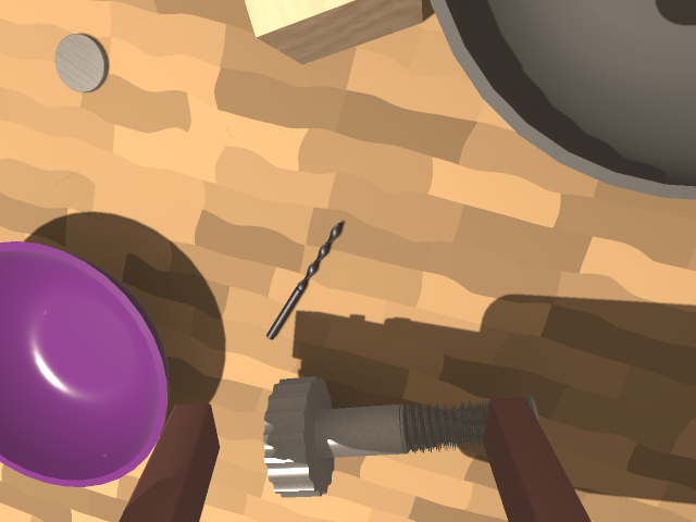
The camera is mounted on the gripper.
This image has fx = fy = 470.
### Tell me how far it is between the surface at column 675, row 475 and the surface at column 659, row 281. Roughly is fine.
Around 3 inches

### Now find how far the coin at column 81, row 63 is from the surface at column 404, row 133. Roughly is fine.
Around 4 inches

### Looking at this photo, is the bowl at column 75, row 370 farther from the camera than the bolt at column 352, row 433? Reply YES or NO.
YES

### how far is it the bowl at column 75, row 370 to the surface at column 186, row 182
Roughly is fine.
Around 4 inches

